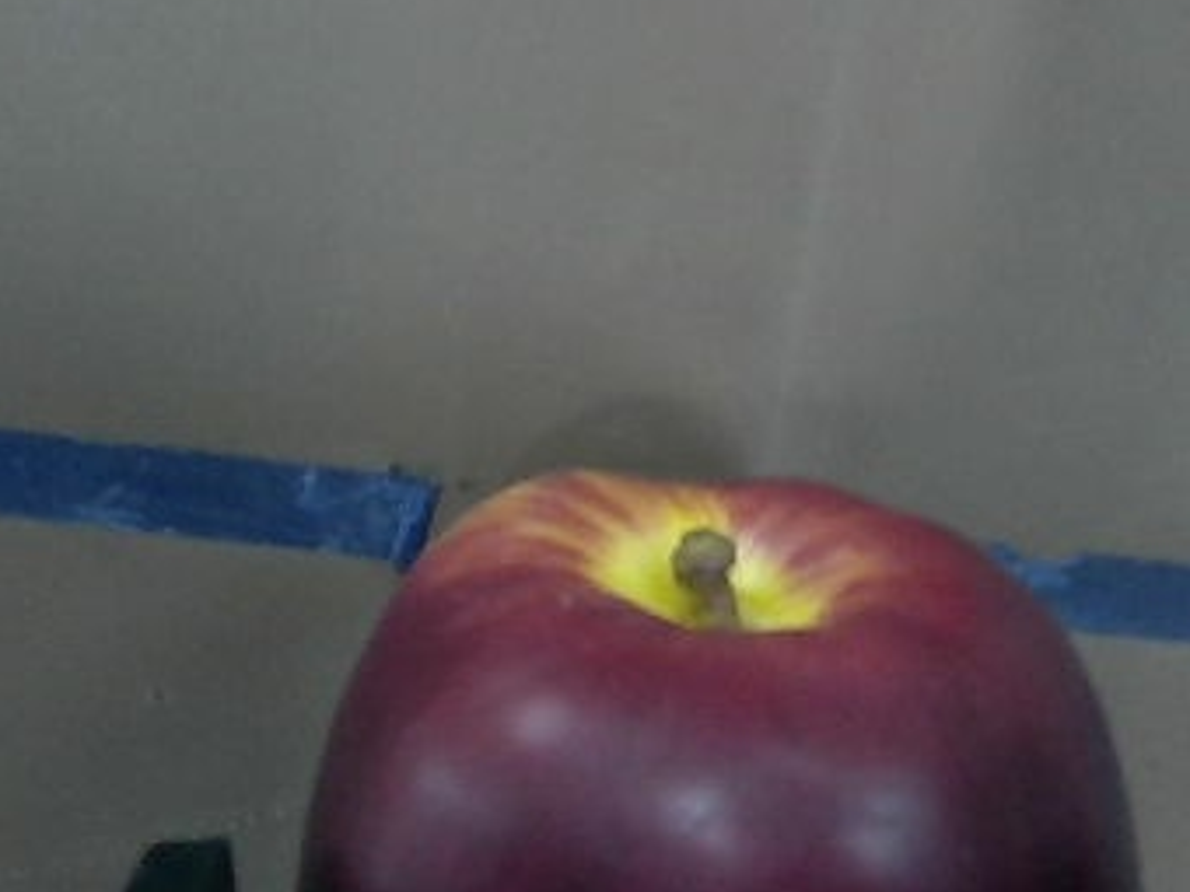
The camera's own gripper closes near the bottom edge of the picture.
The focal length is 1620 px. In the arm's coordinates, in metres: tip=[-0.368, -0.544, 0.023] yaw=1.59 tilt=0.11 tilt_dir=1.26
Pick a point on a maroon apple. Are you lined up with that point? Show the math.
Maroon apple: at (719, 802)
Where the gripper would land: (676, 741)
Error right in the image ≈ -0.006 m, ignoring height (the point only appears right of the landing spot because of the viewpoint)
Error up in the image ≈ 0.025 m, ignoring height (the point only appears below the landing spot because of the viewpoint)
Image right, in the arm's axes = (cos(yaw), sin(yaw)) = (cos(1.59), sin(1.59)) = (-0.019, 1.000)
Image up, in the arm's axes = (-sin(yaw), cos(yaw)) = (-1.000, -0.019)
Move = error right × image right + error up × image up = -0.006 × (-0.019, 1.000) + 0.025 × (-1.000, -0.019) = (-0.025, -0.006) m
New position = tip + move = (-0.368, -0.544) + (-0.025, -0.006) = (-0.393, -0.550) m
Distance to move = √((-0.025)² + (-0.006)²) = 0.026 m
Lined up (within 0.02 m)? 0.026 ≥ 0.02, so no
